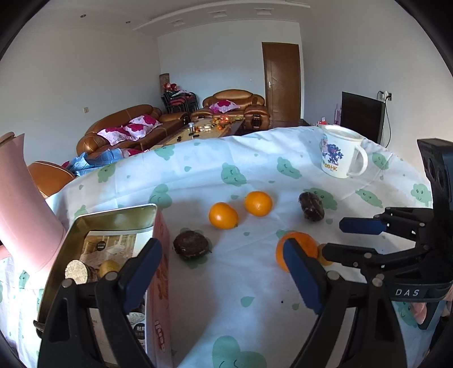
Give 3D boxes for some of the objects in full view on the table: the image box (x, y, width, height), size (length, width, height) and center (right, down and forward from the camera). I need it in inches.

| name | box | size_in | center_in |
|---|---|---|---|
| dark brown dried mushroom | [173, 230, 37, 30] | [1.4, 1.3, 1.0] | [-1.6, 2.9, 7.4] |
| large orange fruit | [209, 202, 30, 28] | [1.4, 1.0, 1.1] | [-0.1, 1.8, 8.8] |

